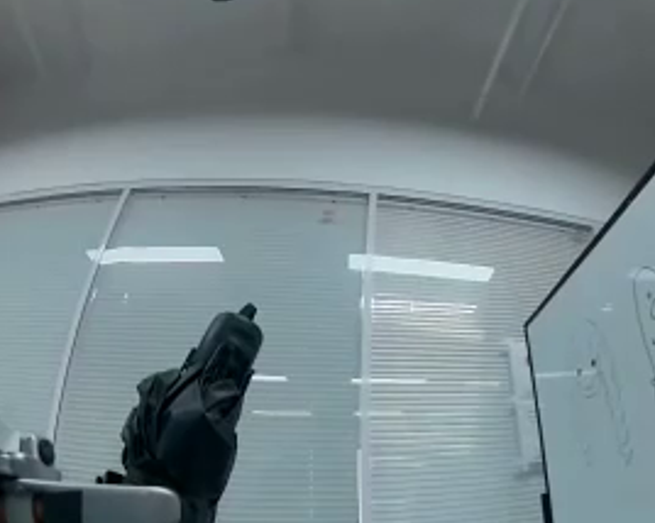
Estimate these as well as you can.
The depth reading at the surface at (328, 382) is 1.21 m.
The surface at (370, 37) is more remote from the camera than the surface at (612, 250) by 1.57 m.
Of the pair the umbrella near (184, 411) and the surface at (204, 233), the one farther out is the surface at (204, 233).
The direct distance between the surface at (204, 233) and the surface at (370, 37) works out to 1.55 m.
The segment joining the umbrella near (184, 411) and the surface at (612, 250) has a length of 0.82 m.
